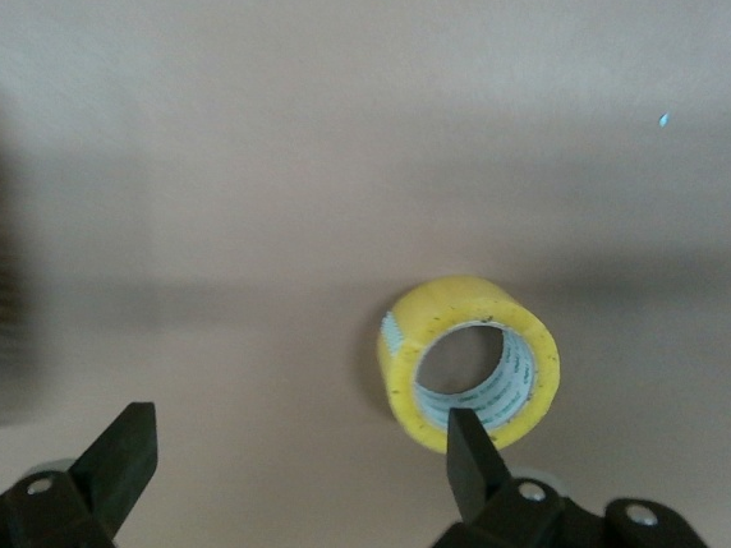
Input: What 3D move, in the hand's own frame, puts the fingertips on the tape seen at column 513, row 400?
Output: right by 12.8 centimeters, down by 5.3 centimeters, forward by 15.7 centimeters
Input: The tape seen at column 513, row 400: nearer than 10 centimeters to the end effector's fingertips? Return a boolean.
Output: false
